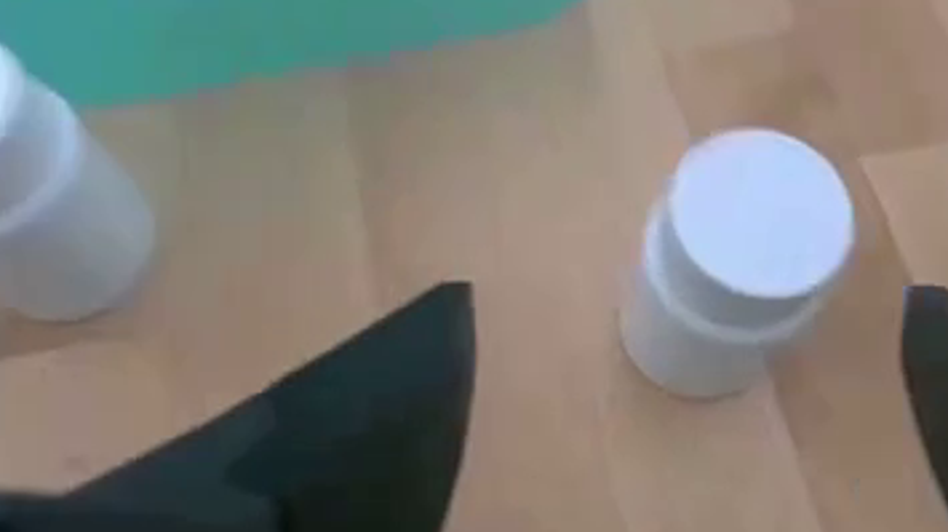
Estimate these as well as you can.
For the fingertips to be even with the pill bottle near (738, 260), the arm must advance 0.049 m.
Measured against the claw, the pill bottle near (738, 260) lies right.
